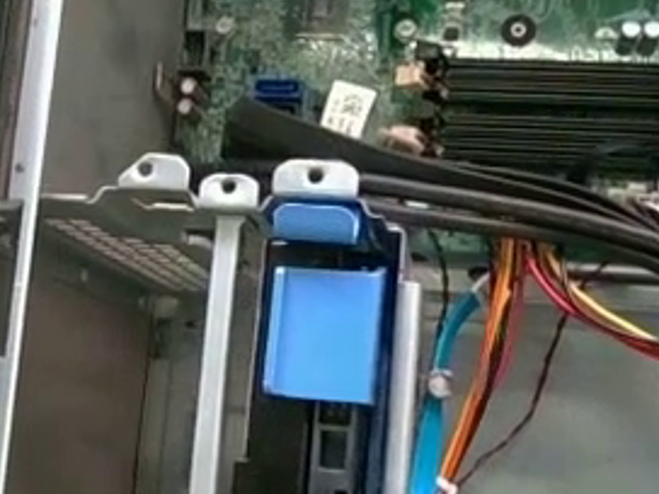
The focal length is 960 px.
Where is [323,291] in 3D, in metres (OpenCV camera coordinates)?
(-0.001, 0.009, 0.194)

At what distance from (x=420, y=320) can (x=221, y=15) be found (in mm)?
196

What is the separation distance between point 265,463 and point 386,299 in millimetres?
42

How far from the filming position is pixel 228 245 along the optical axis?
201 mm

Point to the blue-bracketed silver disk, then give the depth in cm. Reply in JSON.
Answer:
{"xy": [321, 468], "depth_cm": 19.2}

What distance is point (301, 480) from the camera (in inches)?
7.49

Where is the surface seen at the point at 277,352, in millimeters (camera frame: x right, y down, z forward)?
(-11, 21, 191)

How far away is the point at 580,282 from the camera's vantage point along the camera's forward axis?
338 millimetres

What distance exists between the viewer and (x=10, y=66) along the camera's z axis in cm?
19.7

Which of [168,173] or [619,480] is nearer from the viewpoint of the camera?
[168,173]

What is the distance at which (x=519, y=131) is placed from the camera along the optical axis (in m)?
0.334

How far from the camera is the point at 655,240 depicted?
10.38 inches

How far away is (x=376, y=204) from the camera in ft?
0.869

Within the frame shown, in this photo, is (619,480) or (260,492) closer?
(260,492)

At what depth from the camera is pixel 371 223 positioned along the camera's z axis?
0.667 feet

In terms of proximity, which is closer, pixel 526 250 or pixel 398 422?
pixel 398 422

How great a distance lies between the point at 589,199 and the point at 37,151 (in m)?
0.156

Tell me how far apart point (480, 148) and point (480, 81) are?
0.078ft
